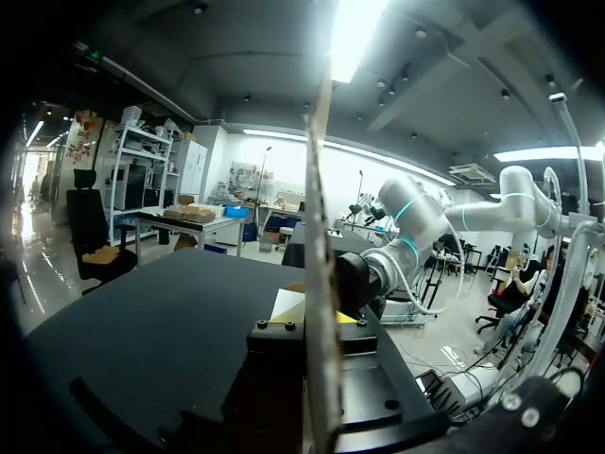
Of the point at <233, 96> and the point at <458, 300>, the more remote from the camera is the point at <233, 96>.
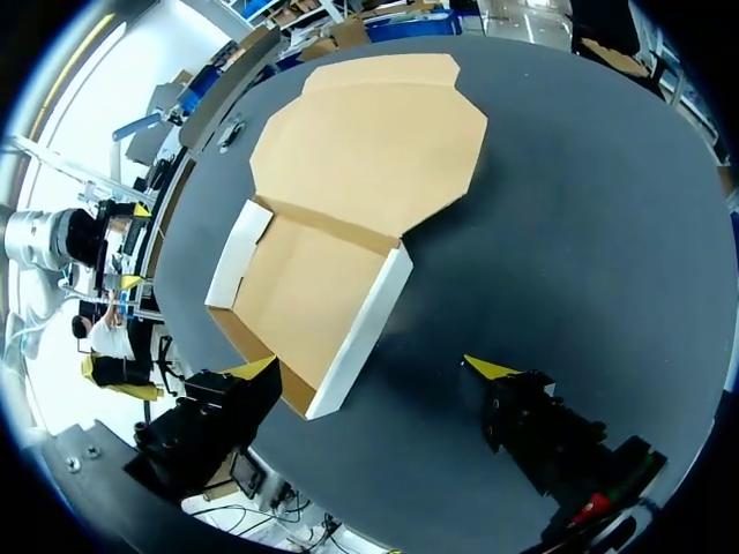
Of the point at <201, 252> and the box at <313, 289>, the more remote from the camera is the point at <201, 252>.
